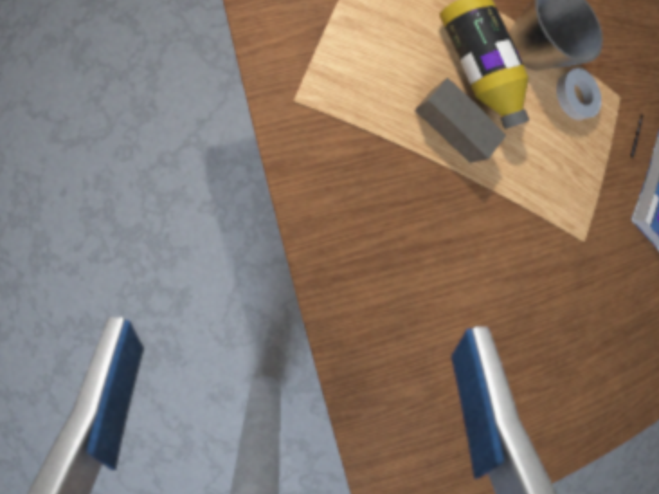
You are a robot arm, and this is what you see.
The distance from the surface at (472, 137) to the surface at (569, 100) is 6.4 in.
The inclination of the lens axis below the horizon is 82 deg.
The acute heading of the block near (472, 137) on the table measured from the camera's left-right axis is 40 deg.
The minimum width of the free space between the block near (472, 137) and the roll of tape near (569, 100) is 4.8 in.
